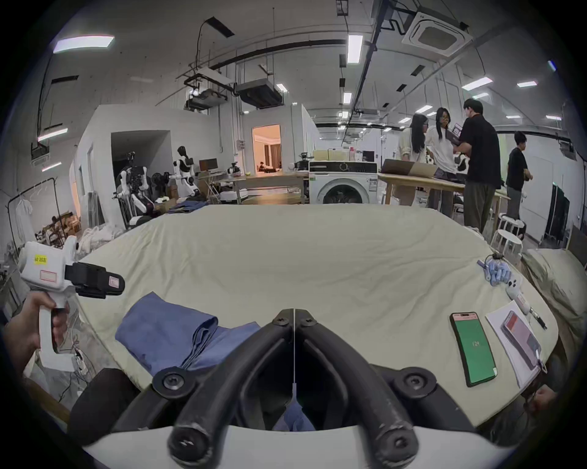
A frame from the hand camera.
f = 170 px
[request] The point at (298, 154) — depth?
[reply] roughly 584.2 centimeters
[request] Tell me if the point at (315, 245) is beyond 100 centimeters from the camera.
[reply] nope
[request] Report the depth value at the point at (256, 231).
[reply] roughly 69.7 centimeters
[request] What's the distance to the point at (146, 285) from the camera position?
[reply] roughly 36.1 centimeters
